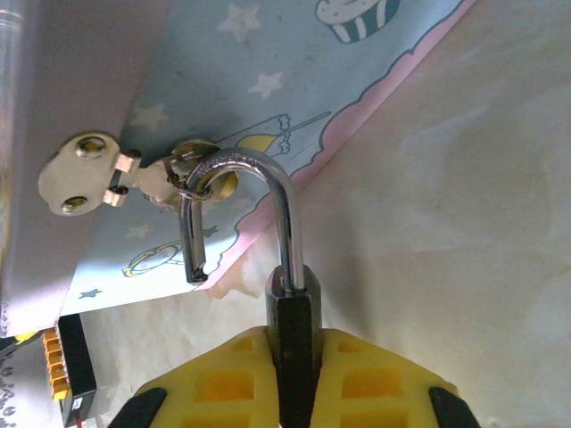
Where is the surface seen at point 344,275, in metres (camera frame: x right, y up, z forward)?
(0.017, -0.017, 0.101)

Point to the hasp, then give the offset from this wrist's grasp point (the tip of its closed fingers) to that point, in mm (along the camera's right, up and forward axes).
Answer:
(191,174), offset (-21, 45, -19)

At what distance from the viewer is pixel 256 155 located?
2.84 inches

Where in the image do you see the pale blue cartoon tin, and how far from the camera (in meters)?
[222,80], 0.064 meters

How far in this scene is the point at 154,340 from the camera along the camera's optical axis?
0.678ft

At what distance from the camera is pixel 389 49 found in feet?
0.247

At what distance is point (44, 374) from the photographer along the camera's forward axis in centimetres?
56.3

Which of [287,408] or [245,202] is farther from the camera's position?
[245,202]

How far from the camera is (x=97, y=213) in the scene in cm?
8.2

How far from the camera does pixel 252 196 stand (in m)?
0.103

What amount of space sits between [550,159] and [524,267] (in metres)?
0.021

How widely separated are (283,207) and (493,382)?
58mm

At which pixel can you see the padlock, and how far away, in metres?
[293,325], 0.074 metres

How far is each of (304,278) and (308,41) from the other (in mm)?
49

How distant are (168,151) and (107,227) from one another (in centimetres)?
3.1

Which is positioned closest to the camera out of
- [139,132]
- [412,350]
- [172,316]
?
[139,132]

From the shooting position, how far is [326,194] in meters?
0.105

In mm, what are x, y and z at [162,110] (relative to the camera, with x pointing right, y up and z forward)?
(-22, 20, 63)

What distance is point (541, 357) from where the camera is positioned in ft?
0.220

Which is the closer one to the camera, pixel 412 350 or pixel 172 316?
pixel 412 350
